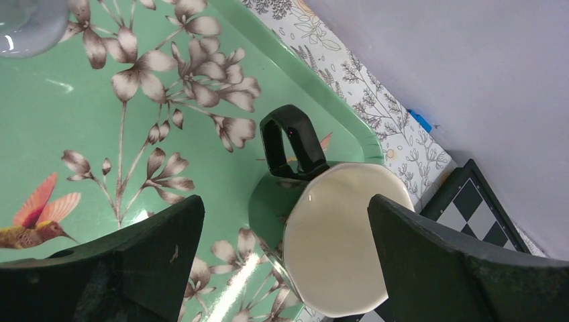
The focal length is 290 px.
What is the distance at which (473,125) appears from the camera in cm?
27.9

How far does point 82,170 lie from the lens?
0.202 meters

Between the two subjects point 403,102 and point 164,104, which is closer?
point 164,104

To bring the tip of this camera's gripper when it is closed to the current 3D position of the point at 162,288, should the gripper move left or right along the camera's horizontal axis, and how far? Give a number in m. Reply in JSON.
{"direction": "left", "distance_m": 0.043}

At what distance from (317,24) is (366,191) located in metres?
0.174

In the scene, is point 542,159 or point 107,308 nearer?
point 107,308

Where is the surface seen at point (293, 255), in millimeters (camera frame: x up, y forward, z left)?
(-50, 158, -3)

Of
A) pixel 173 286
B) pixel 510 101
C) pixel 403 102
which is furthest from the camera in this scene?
pixel 403 102

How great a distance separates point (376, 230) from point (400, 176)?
0.632 ft

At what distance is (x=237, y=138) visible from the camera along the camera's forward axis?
24.0cm

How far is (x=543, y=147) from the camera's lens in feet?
0.808

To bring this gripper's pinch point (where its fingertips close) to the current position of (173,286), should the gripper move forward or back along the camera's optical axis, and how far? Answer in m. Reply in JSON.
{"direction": "back", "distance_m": 0.039}

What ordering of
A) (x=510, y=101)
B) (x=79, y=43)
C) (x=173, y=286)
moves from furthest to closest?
(x=510, y=101), (x=79, y=43), (x=173, y=286)

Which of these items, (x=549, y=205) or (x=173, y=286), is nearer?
(x=173, y=286)

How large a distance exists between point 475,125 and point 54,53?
13.75 inches

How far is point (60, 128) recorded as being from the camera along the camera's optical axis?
19.5 cm

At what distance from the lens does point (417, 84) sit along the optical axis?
0.922 ft

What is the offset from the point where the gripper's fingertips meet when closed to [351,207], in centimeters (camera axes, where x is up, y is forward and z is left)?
(-0.7, 2.1, -3.8)

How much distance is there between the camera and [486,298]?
6.1 centimetres

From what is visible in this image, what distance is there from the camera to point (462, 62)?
0.731 ft

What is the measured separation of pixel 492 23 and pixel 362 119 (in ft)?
0.390

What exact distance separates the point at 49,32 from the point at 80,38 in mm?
17

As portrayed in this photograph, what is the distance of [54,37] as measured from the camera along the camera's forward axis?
0.628ft

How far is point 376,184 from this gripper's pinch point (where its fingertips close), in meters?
0.057

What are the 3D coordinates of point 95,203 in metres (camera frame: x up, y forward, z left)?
(-0.028, 0.206, 0.137)

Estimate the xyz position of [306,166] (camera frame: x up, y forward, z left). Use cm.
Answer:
(-0.1, 16.1, -1.1)

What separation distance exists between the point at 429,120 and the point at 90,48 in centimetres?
31.9
